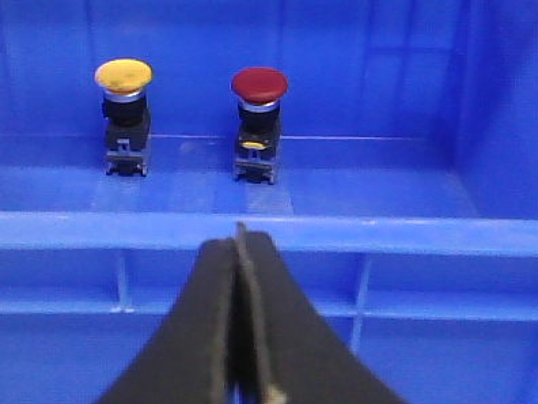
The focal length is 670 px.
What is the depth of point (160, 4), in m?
0.471
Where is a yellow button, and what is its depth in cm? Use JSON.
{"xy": [121, 75], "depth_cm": 45.1}
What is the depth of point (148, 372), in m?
0.075
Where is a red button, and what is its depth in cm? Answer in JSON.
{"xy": [253, 85], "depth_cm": 44.5}
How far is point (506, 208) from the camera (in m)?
0.403
